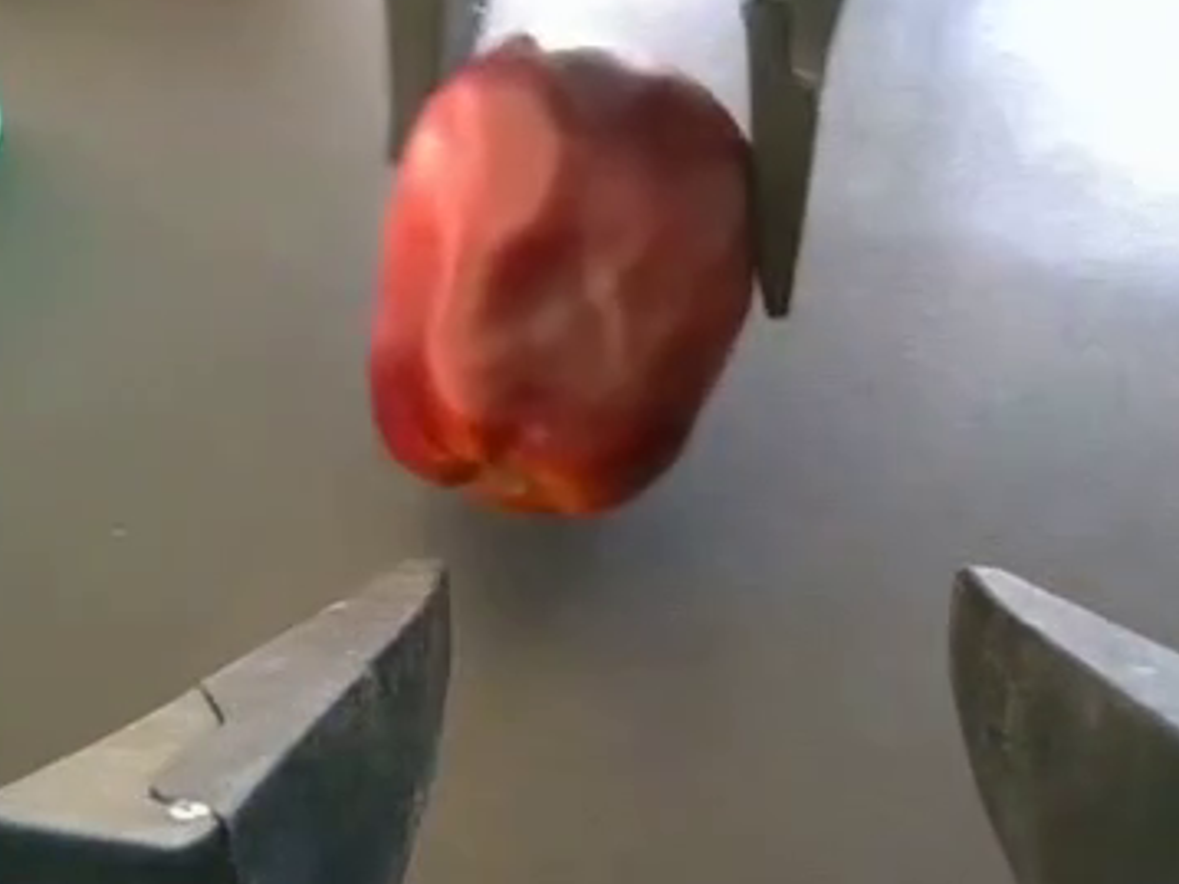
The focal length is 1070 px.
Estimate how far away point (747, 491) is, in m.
0.20
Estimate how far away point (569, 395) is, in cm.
15.0
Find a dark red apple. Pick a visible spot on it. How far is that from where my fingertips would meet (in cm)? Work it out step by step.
Where the fingertips would meet: at (690, 626), depth ≈ 11.0 cm
Dark red apple: at (569, 267), depth ≈ 14.9 cm
Ahead = object depth − fingertip depth = 14.9 − 11.0 = 3.9 cm
Right of the fingertips ≈ -1.3 cm
Down from the fingertips ≈ -4.3 cm
Distance = √(ahead² + right² + down²) = √(3.9² + (-1.3)² + (-4.3)²) = 5.9 cm
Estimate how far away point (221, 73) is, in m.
0.28
